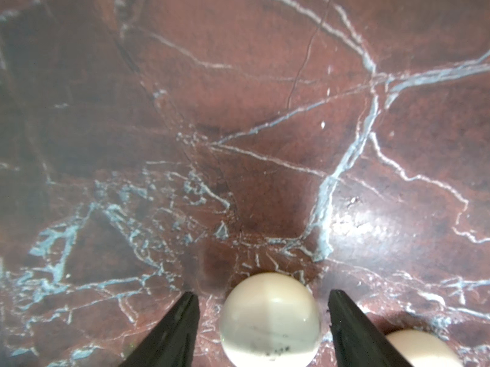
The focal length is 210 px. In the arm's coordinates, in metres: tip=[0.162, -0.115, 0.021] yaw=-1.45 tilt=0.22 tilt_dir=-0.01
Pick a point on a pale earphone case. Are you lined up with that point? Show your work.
Pale earphone case: at (270, 321)
Spot straight below the gripper: (263, 298)
Error right in the picture ≈ 0.003 m
Error up in the picture ≈ -0.004 m
Picture right, in the arm's axes = (cos(yaw), sin(yaw)) = (cos(-1.45), sin(-1.45)) = (0.121, -0.993)
Picture up, in the arm's axes = (-sin(yaw), cos(yaw)) = (0.993, 0.121)
Move = error right · picture right + error up · picture up = 0.003 · (0.121, -0.993) + (-0.004) · (0.993, 0.121) = (-0.004, -0.003) m
Goal = tip + move = (0.162, -0.115) + (-0.004, -0.003) = (0.158, -0.118) m
Length of the move = √((-0.004)² + (-0.003)²) = 0.005 m
Lined up (within 0.02 m)? 0.005 < 0.02, so yes
